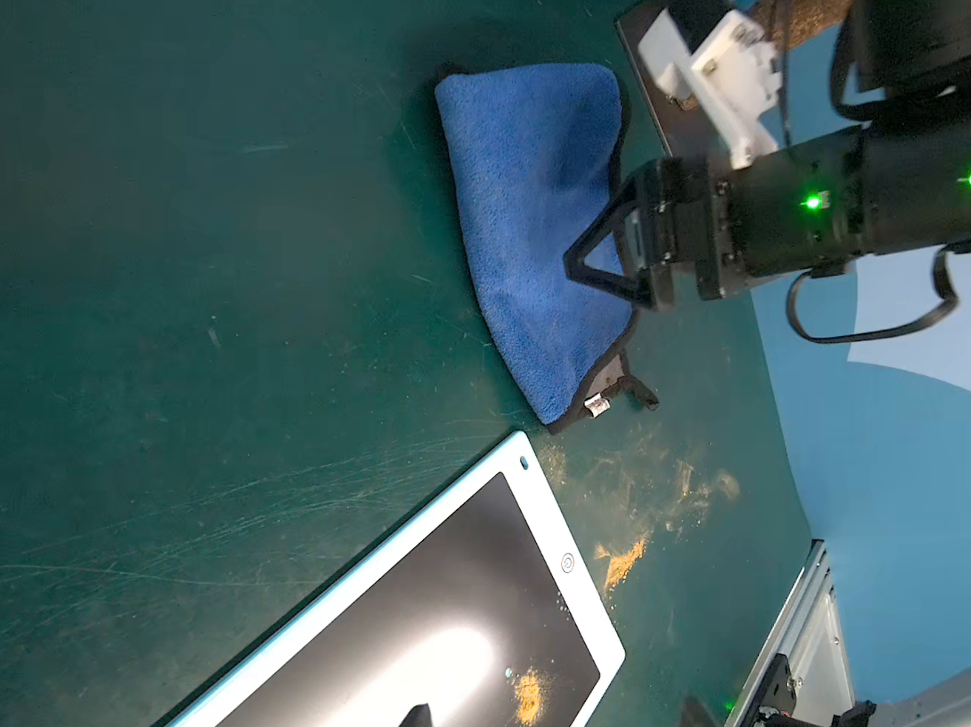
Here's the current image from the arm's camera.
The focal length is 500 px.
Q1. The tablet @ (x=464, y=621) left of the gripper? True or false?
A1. true

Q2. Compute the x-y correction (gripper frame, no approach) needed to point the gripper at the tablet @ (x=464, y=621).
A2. 52 mm left / 131 mm down

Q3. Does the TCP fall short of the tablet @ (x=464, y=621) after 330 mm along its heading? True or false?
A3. false

